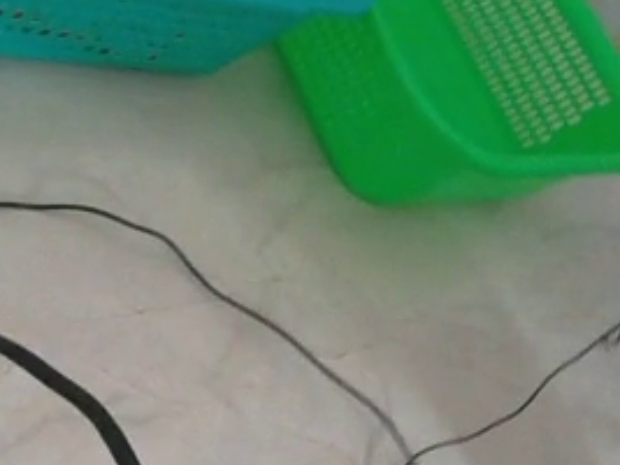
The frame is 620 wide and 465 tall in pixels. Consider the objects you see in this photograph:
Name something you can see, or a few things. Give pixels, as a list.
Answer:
- black cable (63, 380)

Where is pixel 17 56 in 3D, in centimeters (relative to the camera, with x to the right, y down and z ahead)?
(-15.1, -9.1, 45.6)

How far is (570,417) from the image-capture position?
609 mm

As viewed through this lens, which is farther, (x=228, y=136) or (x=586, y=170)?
(x=586, y=170)

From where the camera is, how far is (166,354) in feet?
1.405

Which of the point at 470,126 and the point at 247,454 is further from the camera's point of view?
the point at 470,126

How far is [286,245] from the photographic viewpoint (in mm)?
522

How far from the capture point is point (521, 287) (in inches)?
25.71

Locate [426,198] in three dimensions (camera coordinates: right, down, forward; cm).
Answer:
(7.0, -2.1, 58.8)

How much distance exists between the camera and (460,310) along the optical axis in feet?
1.953

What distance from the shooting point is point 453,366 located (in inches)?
22.13

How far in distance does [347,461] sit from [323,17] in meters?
0.262

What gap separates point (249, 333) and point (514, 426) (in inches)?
7.51

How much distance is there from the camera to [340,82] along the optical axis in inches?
21.91

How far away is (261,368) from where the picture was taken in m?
0.463

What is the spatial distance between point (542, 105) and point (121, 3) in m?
0.388

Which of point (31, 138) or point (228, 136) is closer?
point (31, 138)

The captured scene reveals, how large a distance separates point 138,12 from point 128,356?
16.5 cm
